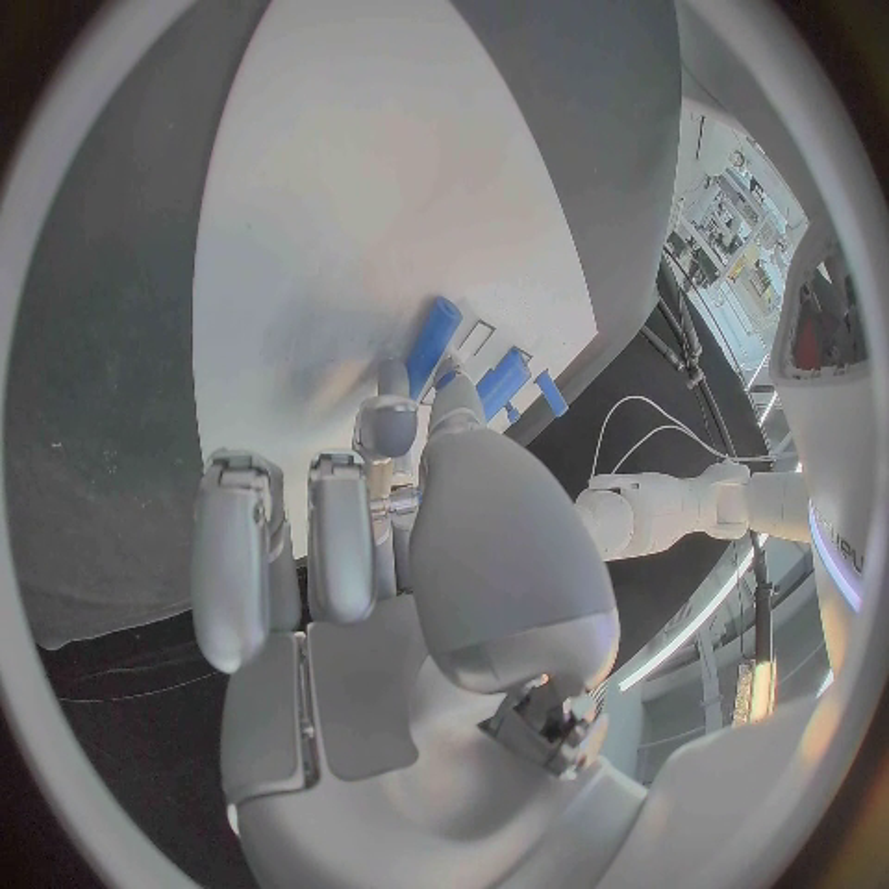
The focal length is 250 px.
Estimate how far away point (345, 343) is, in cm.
9.9
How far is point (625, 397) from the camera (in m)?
0.590
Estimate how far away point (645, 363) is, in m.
0.551
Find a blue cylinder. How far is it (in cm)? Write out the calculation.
Position in the image: (510, 375)
Edge pixels: (489, 371), (514, 396)
Size in pixels = sqrt((514 - 489)**2 + (396 - 371)**2) = 35 px
Actual size ~ 2.3 cm
Depth = focal length * actual size / size in pixels = 250 * 2.3 / 35 = 16.4 cm
